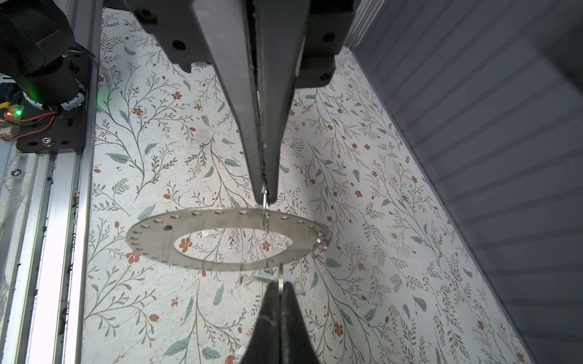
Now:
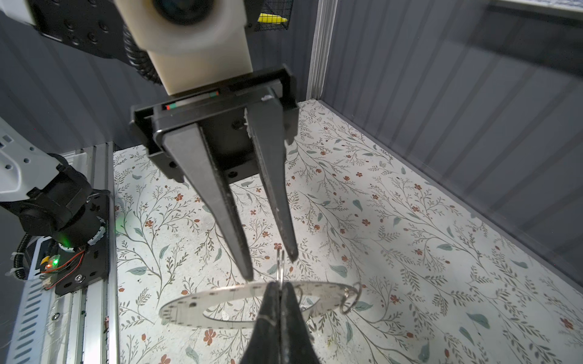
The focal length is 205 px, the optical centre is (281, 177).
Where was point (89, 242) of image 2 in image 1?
[63, 105]
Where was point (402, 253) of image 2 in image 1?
[380, 232]
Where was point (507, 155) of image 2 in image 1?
[509, 181]
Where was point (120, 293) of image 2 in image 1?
[95, 174]
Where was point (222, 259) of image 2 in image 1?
[212, 178]
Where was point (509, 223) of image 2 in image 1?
[474, 238]
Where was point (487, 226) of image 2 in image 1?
[456, 235]
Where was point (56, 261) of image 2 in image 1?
[18, 112]
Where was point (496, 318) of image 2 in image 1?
[433, 306]
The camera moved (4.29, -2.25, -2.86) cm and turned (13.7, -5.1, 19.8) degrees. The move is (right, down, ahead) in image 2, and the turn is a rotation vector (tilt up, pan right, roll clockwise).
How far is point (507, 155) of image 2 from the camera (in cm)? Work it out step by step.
Same point in image 1: (509, 181)
Lens distortion: small
Without the rotation = (509, 181) rotated by (-13.7, 5.1, -19.8) degrees = (545, 143)
Disparity in x = 545 - 507 = 38 px
Pixels from centre = 545 - 281 = 264 px
Depth = (focal length · move right - pixels from centre · move ahead) / disparity = (205 · 4.29 - 264 · (-2.86)) / 38 = (879.45 - (-755.04)) / 38 = 1634.49 / 38 = 43.0 cm
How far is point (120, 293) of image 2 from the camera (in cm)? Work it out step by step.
Same point in image 1: (95, 174)
Lens distortion: small, but non-square pixels can throw off triangulation
Depth ≈ 33.8 cm
